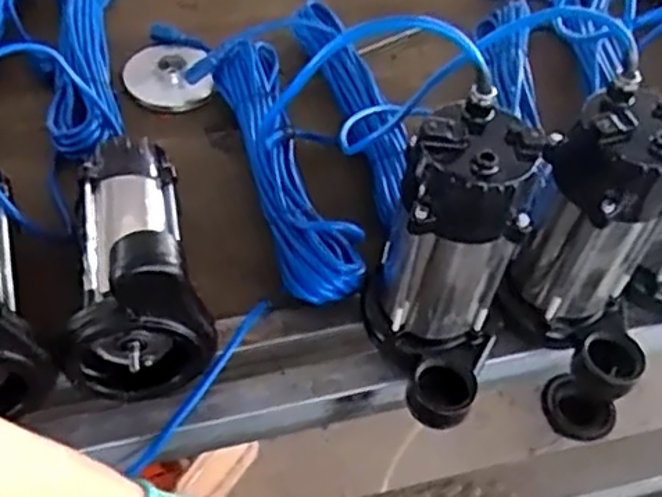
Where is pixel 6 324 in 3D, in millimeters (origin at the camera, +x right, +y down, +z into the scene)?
(-236, 55, 564)

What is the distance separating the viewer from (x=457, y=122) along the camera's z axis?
581mm

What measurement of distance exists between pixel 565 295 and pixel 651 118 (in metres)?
0.17

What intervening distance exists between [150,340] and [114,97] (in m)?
0.38

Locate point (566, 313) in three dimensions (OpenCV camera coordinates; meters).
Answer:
(0.211, 0.058, 0.714)

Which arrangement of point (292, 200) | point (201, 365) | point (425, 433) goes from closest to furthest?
point (201, 365) < point (292, 200) < point (425, 433)

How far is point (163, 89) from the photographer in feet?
3.01

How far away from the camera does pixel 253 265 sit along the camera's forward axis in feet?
2.56

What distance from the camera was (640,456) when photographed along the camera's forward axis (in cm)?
68.5

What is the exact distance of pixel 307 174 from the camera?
3.110 ft

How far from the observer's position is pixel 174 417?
2.134ft

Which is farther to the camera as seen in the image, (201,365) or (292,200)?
(292,200)

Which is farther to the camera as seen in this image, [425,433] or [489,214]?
[425,433]

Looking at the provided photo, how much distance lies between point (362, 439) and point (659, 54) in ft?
2.89

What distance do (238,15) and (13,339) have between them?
0.69 metres

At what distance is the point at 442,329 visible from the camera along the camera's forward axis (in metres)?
0.70

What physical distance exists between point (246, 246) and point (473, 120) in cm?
29.5

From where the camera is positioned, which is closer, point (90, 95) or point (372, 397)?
point (372, 397)

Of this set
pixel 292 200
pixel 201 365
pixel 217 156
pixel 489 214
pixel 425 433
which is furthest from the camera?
pixel 425 433

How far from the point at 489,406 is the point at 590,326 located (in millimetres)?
973

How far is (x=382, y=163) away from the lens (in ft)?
2.71

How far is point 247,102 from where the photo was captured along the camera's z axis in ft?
2.91

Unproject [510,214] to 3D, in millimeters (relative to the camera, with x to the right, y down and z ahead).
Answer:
(129, -25, 574)
